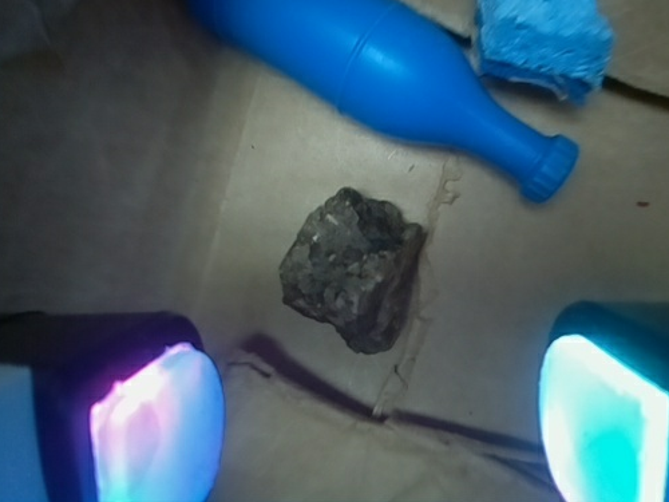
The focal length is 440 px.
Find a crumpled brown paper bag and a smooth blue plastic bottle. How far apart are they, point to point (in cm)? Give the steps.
Crumpled brown paper bag: at (95, 197), depth ≈ 11.4 cm
Smooth blue plastic bottle: at (363, 55), depth ≈ 10.5 cm
Difference across the image ≈ 7.9 cm
Depth difference = 11.4 - 10.5 = 0.9 cm
Straight-line distance = sqrt(difference across the image^2 + depth difference^2) = sqrt(7.9^2 + 0.9^2) = 8.0 cm
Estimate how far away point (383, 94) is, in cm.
10.7
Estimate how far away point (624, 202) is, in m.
0.122
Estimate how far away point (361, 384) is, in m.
0.118
